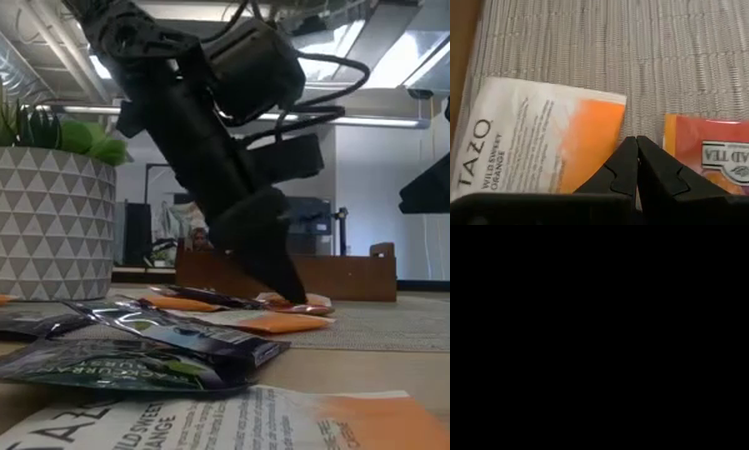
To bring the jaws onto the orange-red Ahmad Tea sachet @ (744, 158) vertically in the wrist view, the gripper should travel 4 millimetres down.
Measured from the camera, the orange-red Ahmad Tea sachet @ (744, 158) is 107 millimetres away.
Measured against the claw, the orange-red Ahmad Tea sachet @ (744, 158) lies right.
